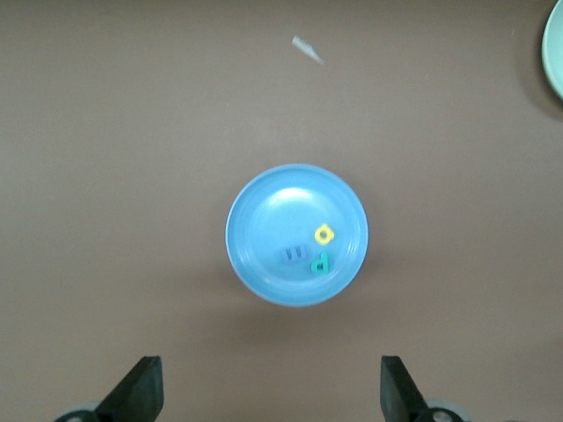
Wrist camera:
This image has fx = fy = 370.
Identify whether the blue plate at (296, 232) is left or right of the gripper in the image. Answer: Right.
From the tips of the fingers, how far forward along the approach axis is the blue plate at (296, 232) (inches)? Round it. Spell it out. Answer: Fifteen inches.
